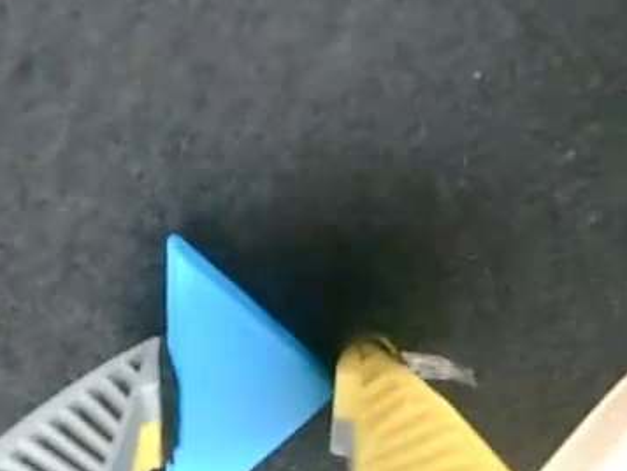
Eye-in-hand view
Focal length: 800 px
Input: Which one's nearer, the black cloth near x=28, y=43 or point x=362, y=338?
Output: The black cloth near x=28, y=43
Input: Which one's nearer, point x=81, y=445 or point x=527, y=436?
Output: Point x=81, y=445
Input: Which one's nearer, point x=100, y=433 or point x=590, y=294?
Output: Point x=100, y=433
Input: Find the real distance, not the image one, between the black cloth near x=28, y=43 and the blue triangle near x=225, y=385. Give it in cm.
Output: 5.4 centimeters
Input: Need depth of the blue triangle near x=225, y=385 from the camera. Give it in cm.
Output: 11.4 centimeters
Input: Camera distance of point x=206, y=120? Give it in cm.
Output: 10.2 centimeters
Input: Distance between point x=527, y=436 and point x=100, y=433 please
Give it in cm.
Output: 6.9 centimeters
